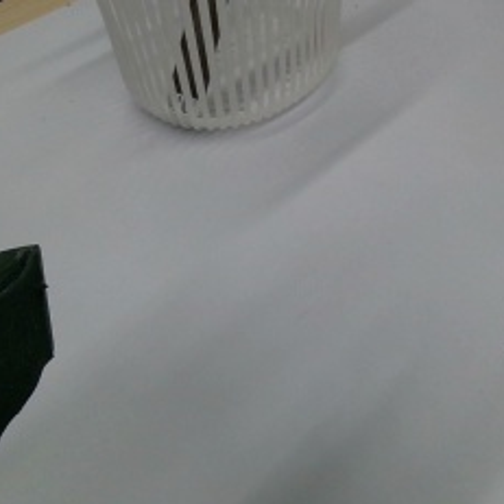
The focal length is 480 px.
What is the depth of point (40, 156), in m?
0.249
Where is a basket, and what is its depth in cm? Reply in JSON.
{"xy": [225, 60], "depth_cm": 21.2}
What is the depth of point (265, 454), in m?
0.153
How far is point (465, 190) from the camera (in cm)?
21.7
